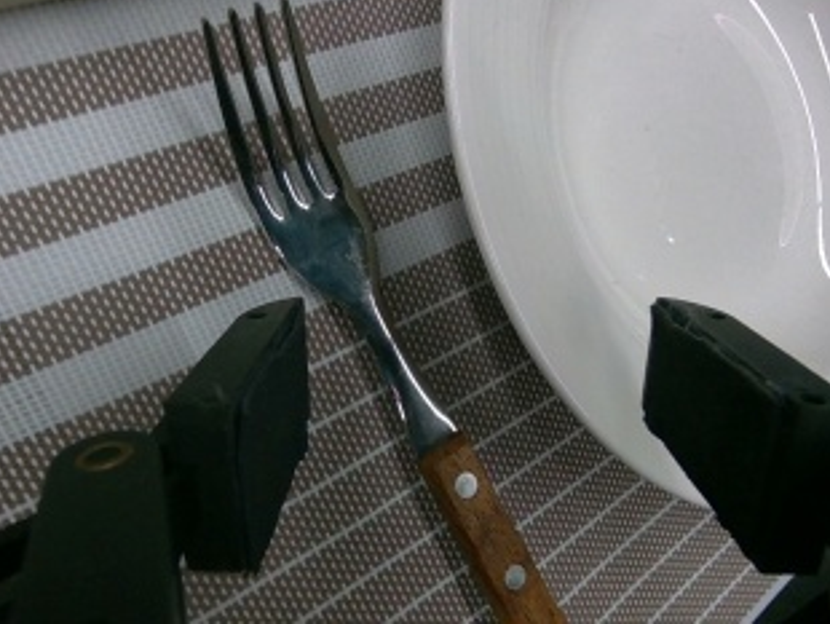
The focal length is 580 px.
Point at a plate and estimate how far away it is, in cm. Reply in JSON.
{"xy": [718, 145], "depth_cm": 18.8}
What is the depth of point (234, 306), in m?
0.128
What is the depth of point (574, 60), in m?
0.161
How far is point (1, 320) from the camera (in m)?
0.110
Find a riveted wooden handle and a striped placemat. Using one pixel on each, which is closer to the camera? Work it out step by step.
Riveted wooden handle: pixel (453, 472), depth ~ 13.6 cm
Striped placemat: pixel (68, 255), depth ~ 11.5 cm
Depths: 11.5 < 13.6
Closer: striped placemat
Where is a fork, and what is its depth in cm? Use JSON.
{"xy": [317, 218], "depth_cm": 13.4}
